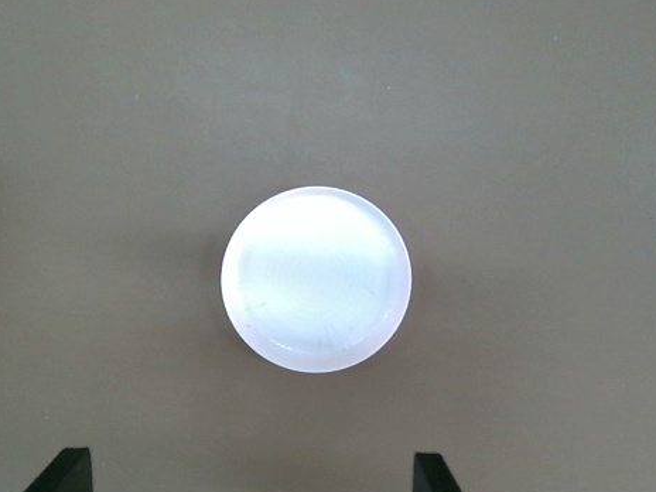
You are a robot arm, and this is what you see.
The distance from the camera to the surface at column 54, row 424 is 22 inches.
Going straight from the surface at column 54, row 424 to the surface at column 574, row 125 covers 24 inches.
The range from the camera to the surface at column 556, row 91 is 21 inches.
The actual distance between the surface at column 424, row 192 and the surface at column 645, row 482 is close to 16 inches.
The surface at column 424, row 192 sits 21 inches from the camera.
